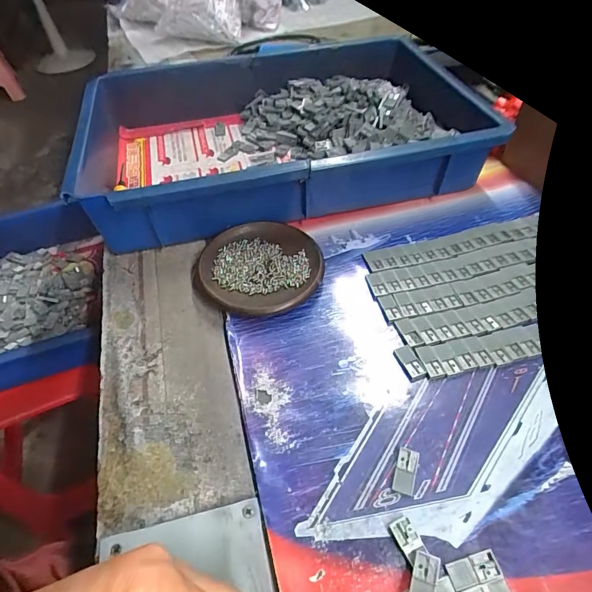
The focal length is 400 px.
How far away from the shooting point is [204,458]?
27.1 centimetres

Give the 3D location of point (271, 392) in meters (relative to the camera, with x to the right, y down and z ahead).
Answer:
(-0.018, 0.073, 0.298)

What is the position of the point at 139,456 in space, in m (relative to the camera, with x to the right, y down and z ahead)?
(-0.108, 0.110, 0.274)

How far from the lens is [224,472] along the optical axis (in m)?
0.27

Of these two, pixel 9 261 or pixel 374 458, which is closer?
pixel 374 458

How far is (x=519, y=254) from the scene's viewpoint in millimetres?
380

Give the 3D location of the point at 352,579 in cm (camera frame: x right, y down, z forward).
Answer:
(3.2, 16.0, 22.4)

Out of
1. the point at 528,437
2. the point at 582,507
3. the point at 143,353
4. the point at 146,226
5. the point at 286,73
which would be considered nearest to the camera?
the point at 582,507

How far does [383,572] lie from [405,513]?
0.03 metres

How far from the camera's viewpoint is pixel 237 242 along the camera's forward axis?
1.272 ft

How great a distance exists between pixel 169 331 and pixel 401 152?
0.27 metres

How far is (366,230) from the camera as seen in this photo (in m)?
0.41

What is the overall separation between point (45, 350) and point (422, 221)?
0.44m

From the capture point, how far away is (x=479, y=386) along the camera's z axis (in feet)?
0.98

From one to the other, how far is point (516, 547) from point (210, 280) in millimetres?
289

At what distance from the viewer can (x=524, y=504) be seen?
247mm

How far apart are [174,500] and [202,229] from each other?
0.24 metres

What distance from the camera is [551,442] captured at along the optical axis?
269mm

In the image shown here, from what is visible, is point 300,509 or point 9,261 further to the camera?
point 9,261

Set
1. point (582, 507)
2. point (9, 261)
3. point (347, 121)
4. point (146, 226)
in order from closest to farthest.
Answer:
point (582, 507) < point (146, 226) < point (347, 121) < point (9, 261)

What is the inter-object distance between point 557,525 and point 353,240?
27.3 centimetres

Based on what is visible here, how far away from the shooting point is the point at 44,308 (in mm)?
553
